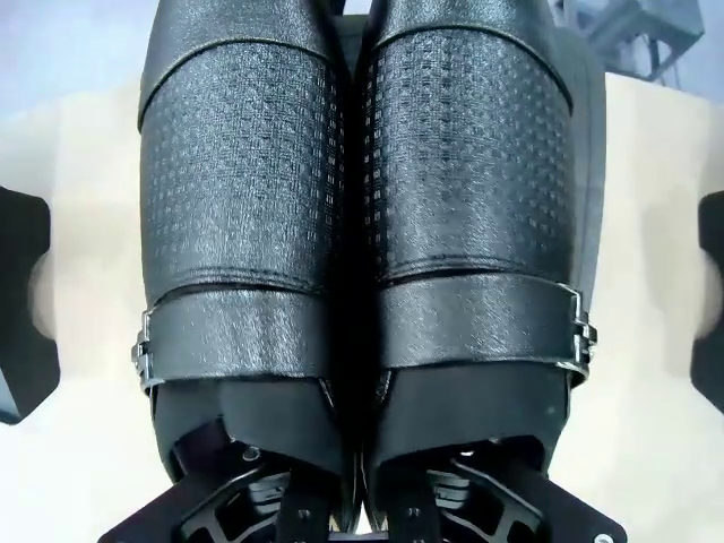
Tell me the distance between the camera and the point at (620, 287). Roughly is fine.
Roughly 271 millimeters.
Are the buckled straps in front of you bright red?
No, they're black.
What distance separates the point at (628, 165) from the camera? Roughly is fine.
About 265 millimeters from the camera.
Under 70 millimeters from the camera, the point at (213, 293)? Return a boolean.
False
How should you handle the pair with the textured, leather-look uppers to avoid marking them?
Grip gently, without scraping the surface.
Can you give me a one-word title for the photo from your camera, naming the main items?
Shoes
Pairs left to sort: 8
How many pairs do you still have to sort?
I have 8 pairs left to sort.
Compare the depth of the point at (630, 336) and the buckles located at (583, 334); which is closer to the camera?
It looks like the buckles located at (583, 334) is nearer.
